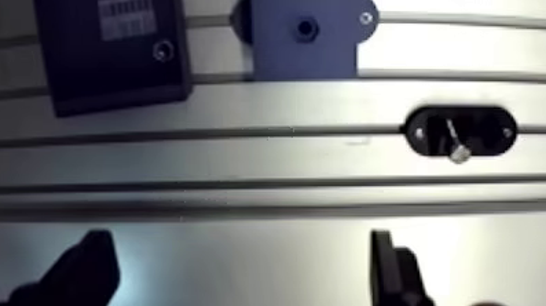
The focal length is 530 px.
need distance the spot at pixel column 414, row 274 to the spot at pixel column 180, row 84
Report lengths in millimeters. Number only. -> 319
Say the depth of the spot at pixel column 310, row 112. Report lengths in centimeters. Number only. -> 45.6
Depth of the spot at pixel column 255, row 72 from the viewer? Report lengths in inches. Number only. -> 14.7
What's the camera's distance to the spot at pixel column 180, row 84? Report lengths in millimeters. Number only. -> 424
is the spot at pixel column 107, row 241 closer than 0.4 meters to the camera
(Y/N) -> Y
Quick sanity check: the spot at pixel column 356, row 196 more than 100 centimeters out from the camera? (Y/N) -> N
